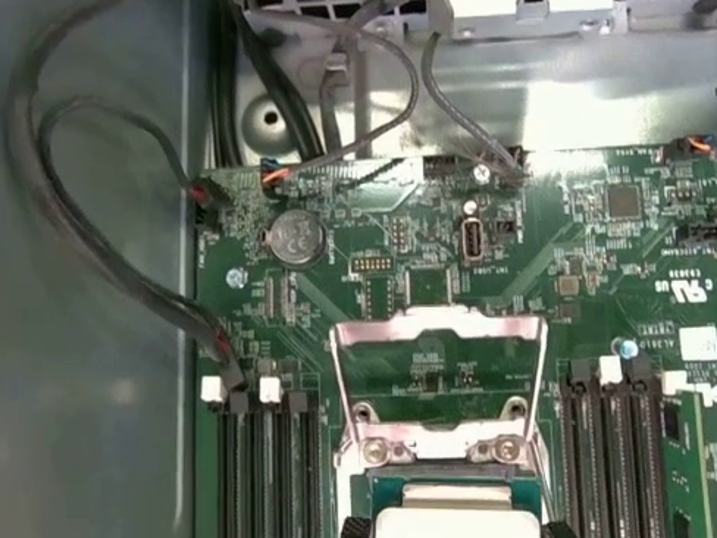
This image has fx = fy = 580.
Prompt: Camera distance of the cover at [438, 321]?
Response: Roughly 16.0 cm

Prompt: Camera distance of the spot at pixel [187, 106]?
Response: Roughly 23.1 cm

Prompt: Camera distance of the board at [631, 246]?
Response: Roughly 20.8 cm

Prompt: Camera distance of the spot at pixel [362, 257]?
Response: Roughly 22.0 cm

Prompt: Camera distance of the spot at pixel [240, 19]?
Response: Roughly 25.0 cm

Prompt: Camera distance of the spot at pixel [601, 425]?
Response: Roughly 19.7 cm

